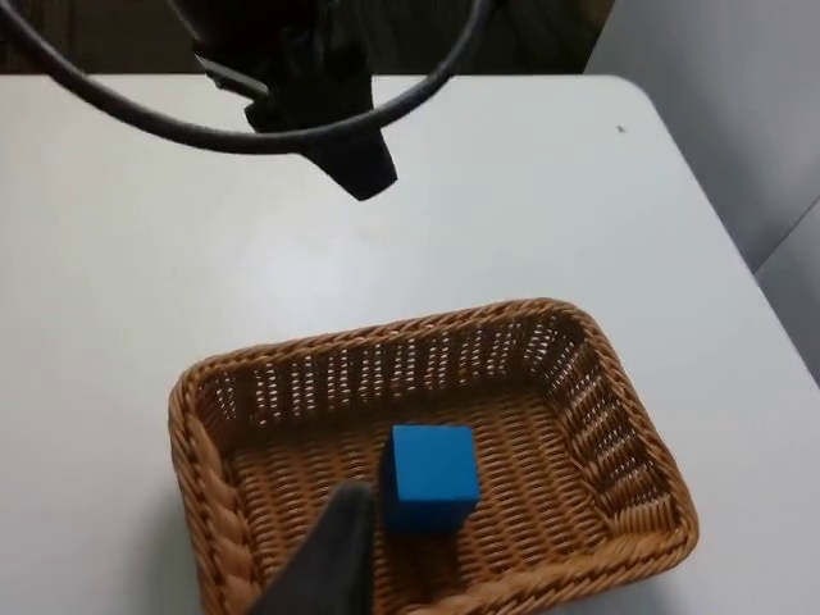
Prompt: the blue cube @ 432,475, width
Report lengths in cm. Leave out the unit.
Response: 6.4

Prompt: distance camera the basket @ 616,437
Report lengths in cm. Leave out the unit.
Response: 53.9

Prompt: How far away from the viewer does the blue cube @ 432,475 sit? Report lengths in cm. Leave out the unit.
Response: 46.9

